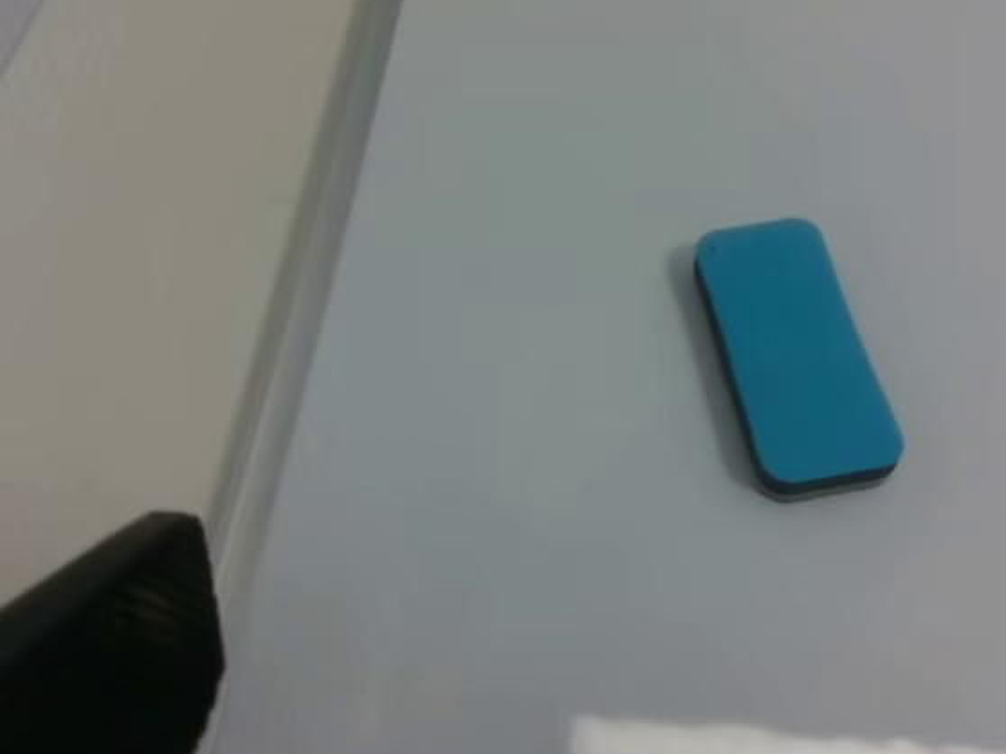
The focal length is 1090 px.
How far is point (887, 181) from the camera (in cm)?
45.3
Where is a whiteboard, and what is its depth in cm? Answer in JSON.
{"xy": [541, 174], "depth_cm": 46.0}
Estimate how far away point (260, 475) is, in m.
0.401
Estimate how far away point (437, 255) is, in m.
0.442
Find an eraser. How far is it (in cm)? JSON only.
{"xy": [797, 356], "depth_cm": 39.6}
